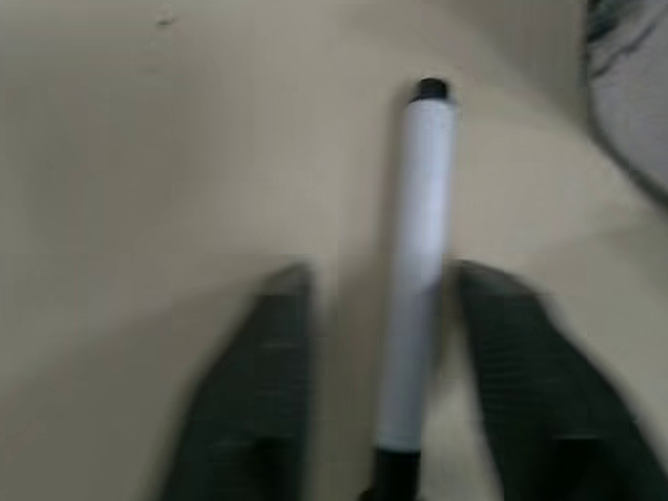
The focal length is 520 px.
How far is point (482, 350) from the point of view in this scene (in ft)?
0.278

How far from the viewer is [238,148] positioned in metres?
0.101

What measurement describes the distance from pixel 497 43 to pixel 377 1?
2.6 centimetres

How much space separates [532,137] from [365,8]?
1.69 inches

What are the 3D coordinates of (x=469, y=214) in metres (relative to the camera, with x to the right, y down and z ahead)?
(0.026, -0.007, 0.099)

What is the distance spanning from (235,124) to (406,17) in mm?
41

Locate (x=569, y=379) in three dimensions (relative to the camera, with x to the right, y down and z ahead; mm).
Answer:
(33, 18, 71)

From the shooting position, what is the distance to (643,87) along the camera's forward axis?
0.093m

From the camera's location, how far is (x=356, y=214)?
0.102m

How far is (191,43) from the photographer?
0.104m

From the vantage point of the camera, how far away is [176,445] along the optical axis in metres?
0.068

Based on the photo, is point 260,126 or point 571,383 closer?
point 571,383

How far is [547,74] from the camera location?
0.325 feet

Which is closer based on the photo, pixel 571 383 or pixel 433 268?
pixel 571 383

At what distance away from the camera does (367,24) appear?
10.4cm

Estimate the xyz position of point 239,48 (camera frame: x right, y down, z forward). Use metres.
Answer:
(-0.019, -0.041, 0.104)

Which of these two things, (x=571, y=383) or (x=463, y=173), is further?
(x=463, y=173)

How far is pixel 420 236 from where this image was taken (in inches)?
3.93

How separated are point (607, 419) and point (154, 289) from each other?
76mm

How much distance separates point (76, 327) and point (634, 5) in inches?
4.51

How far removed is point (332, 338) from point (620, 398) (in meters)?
0.051
